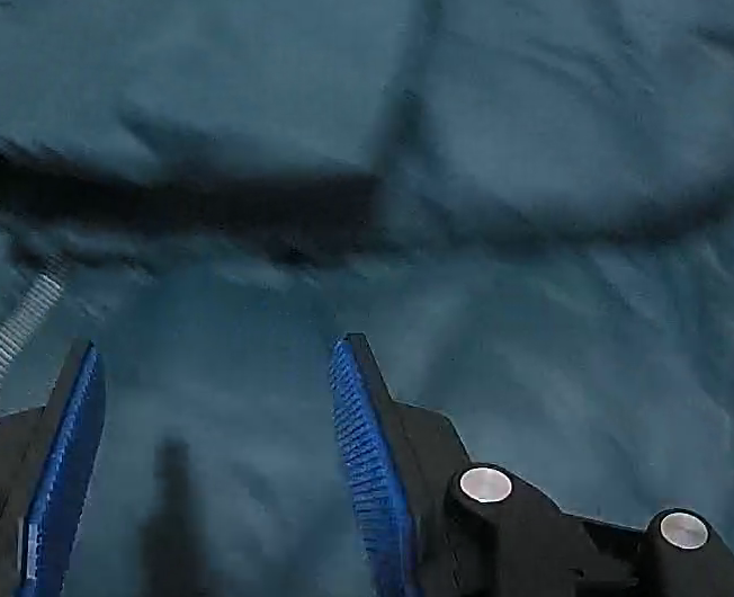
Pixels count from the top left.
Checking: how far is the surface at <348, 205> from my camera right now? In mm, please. 191mm
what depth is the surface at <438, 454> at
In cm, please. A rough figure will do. 9cm
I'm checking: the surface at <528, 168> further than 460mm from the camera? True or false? false
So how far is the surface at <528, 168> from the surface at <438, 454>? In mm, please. 112mm
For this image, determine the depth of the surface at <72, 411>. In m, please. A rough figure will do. 0.09m
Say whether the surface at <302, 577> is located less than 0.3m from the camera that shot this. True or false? true
